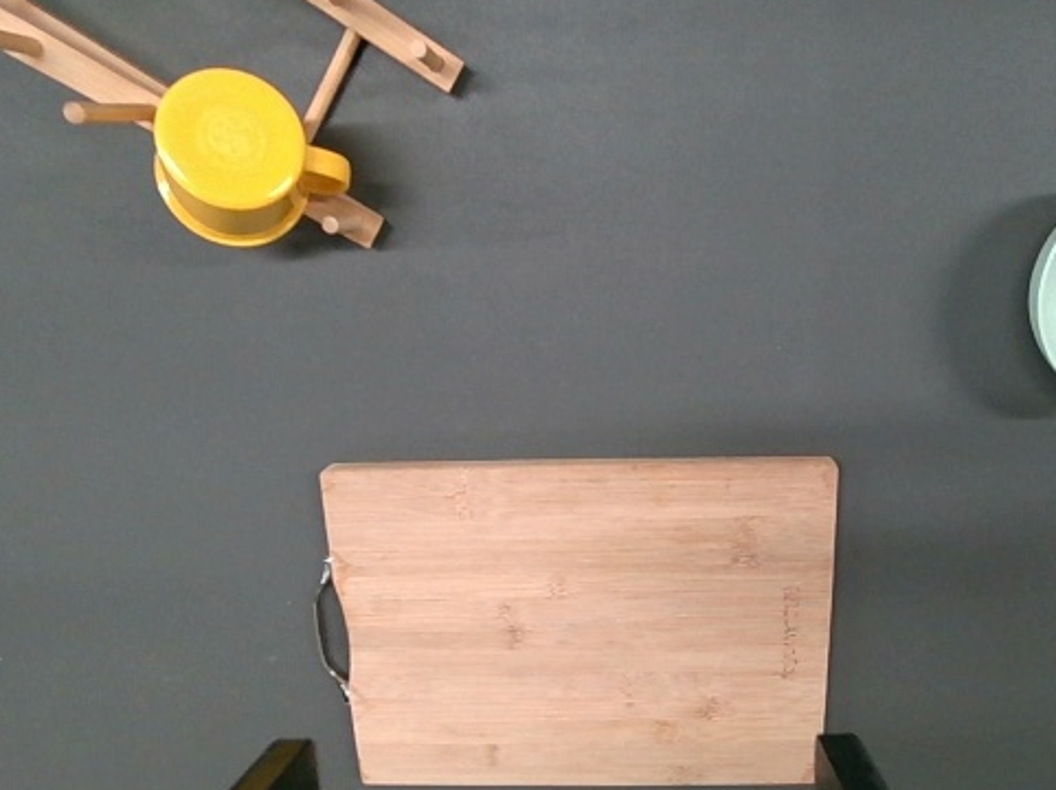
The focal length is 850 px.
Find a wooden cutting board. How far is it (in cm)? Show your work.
Position in the image: (565, 624)
Endpoints: (347, 626), (828, 619)
Span in pixels = √((828 − 347)² + (626 − 619)²) = 481 px
Real span ≈ 32.5 cm
Depth = focal length × real span / span in pixels = 850 × 32.5 / 481 = 57.4 cm
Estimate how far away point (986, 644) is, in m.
0.58
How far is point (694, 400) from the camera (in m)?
0.54
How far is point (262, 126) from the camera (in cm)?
40.4
